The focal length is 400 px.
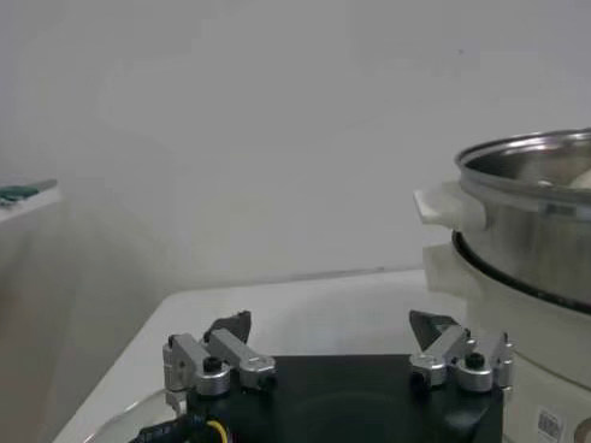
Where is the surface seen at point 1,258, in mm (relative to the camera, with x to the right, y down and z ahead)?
(-505, 63, 694)

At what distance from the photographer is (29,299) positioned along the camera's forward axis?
0.72m

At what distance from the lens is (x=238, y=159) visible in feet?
2.01

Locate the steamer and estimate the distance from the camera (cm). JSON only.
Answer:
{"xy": [584, 241], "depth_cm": 20.7}

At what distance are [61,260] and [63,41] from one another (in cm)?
35.0

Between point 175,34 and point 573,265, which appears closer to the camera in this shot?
point 573,265

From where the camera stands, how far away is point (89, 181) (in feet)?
2.10

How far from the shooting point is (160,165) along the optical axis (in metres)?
0.62

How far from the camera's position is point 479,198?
0.894ft

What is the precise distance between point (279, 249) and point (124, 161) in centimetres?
28.0

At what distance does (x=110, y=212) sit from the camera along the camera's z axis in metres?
0.66

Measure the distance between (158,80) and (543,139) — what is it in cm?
50.7

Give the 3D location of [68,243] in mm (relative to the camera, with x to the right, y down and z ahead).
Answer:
(-383, 38, 678)

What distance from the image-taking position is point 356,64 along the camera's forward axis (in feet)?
1.82

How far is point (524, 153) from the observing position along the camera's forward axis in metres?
0.39

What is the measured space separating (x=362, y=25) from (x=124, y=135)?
1.268 feet

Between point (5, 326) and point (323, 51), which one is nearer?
point (323, 51)

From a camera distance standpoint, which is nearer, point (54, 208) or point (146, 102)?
point (146, 102)
